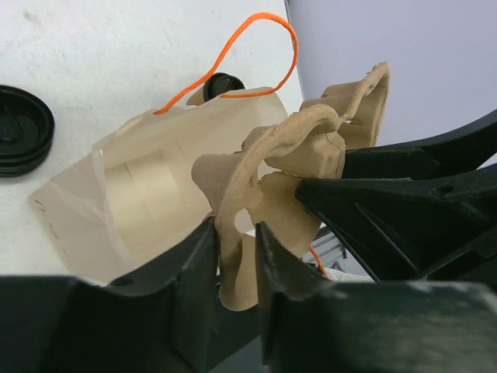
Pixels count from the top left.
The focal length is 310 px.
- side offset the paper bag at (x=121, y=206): 18.9 cm to the left
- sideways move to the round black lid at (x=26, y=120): 24.6 cm to the left
